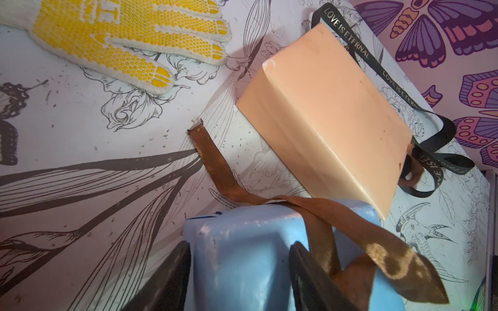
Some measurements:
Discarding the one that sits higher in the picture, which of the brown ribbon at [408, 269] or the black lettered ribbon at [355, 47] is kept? the brown ribbon
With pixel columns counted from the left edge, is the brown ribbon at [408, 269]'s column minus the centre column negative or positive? positive
